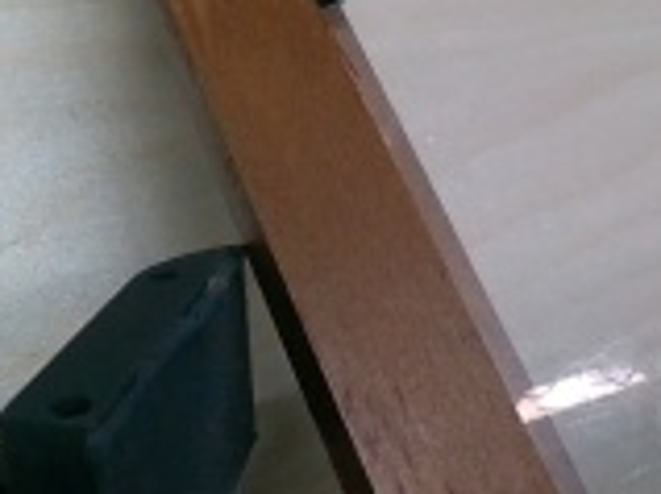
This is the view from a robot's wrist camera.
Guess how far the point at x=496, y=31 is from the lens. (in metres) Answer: approx. 0.160 m
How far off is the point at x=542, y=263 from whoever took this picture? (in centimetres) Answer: approx. 14.4 cm
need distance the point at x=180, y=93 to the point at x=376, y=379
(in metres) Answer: approx. 0.068 m
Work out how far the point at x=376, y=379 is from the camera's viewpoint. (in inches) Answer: approx. 3.4 in
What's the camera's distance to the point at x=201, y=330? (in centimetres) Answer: approx. 8.2 cm
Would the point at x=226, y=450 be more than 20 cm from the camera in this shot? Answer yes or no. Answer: no
